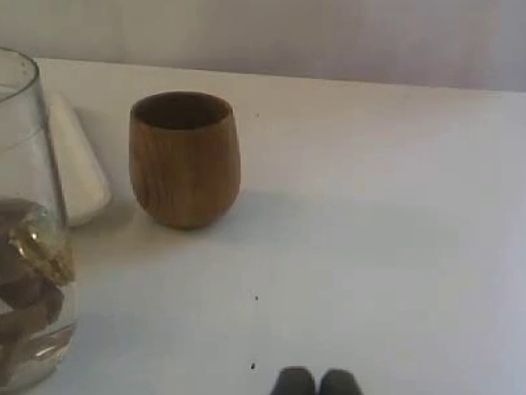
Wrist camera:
Operator: Hey, how wide's the wooden cup?
Robot: Around 7.3 cm across.
Operator: So how far away from us is the wooden cup in this picture?
Robot: Depth: 41.2 cm.
